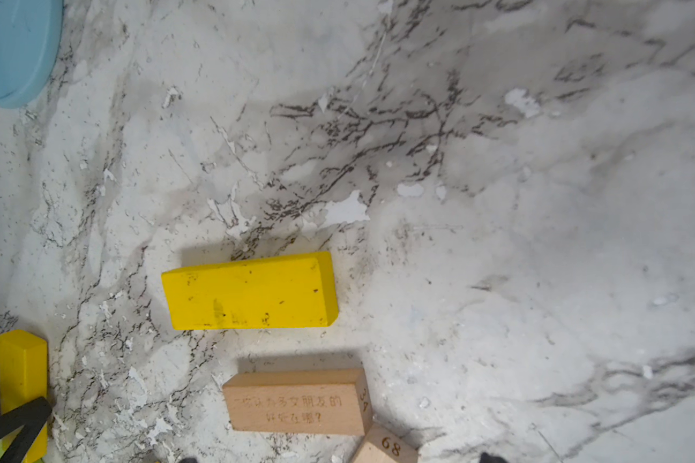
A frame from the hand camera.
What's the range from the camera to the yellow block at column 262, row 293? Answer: 167 millimetres
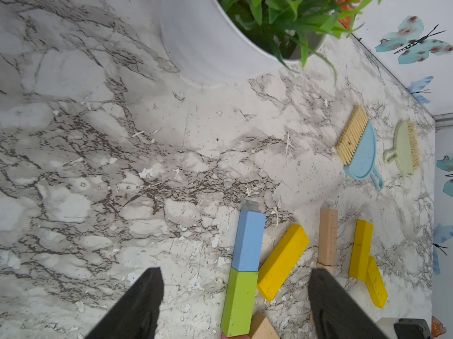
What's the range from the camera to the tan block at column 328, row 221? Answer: 343 millimetres
